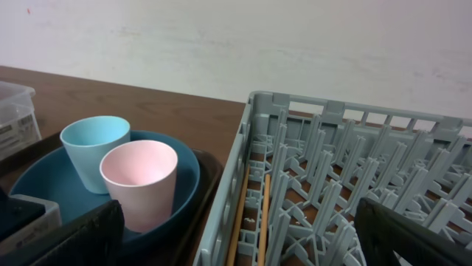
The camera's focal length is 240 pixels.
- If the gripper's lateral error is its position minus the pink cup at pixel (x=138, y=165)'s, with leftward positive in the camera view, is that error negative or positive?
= negative
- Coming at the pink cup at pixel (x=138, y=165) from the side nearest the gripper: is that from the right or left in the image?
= right
